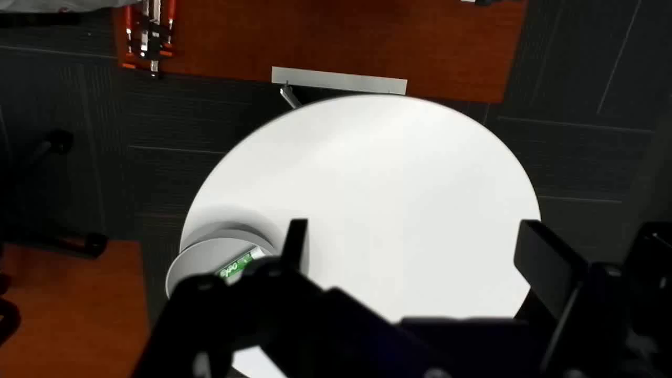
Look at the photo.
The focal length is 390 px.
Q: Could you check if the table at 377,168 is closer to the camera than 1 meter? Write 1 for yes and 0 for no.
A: 1
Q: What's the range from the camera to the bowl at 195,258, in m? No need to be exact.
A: approx. 0.57 meters
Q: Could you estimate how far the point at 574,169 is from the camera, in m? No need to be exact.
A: approx. 1.43 meters
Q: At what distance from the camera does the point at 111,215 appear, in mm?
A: approx. 1362 millimeters
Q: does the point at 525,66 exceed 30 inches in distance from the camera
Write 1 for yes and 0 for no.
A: 1
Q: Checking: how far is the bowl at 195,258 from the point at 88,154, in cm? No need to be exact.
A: approx. 95 centimeters
